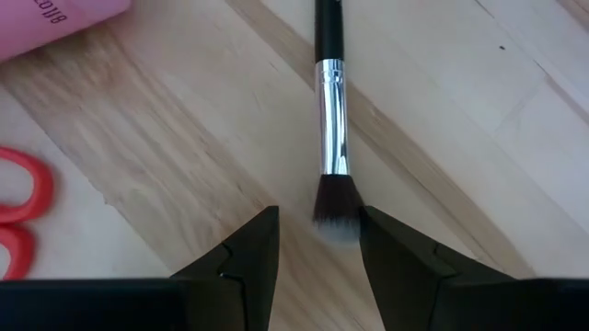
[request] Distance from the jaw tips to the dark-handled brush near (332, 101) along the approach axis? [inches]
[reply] About 1.0 inches.
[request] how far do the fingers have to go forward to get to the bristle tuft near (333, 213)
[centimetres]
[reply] About 0.5 centimetres.
